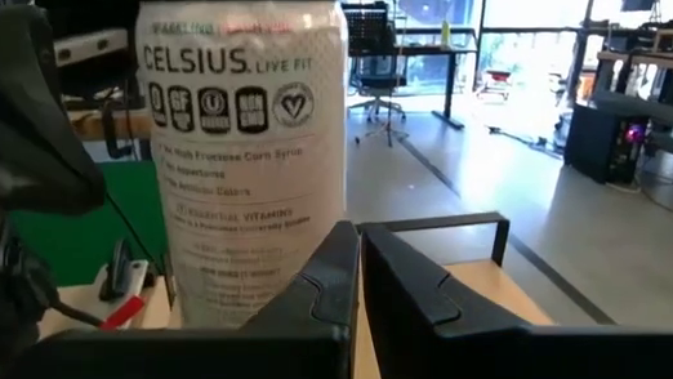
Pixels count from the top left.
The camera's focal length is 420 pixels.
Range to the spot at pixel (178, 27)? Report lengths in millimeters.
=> around 94mm
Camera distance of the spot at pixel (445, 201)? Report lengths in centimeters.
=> around 266.9cm
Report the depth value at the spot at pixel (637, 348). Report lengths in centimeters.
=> around 3.6cm
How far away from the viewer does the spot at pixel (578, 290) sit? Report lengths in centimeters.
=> around 182.2cm
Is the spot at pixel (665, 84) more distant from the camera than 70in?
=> yes
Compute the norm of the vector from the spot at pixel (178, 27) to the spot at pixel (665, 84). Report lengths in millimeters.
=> around 3527mm
